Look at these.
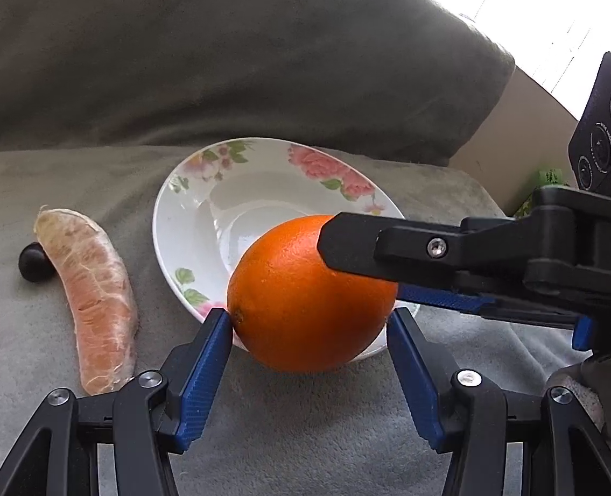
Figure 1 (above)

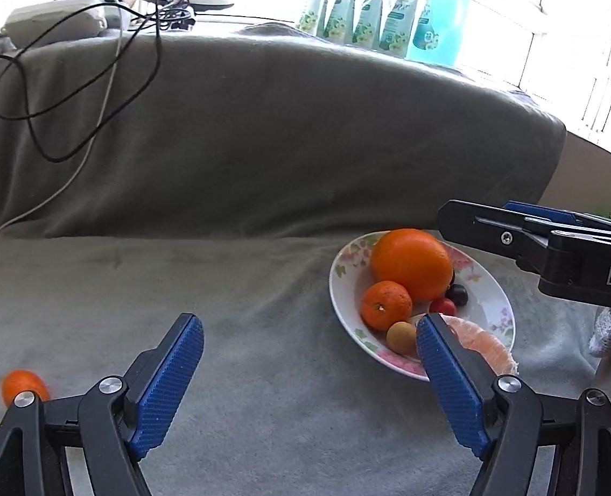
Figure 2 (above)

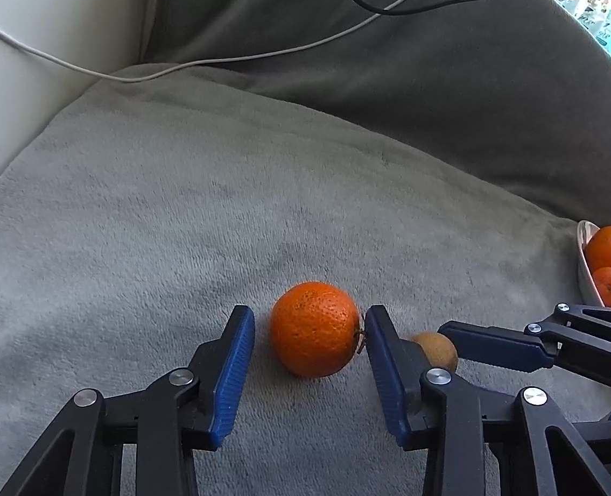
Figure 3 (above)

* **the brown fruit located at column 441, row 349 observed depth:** 13 centimeters.
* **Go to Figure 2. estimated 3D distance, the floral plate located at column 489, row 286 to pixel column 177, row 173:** 33 centimeters.
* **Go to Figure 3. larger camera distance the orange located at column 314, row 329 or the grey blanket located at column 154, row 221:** The grey blanket.
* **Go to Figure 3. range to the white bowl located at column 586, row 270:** 20 centimeters.
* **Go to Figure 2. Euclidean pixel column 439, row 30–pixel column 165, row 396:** 75 centimeters.
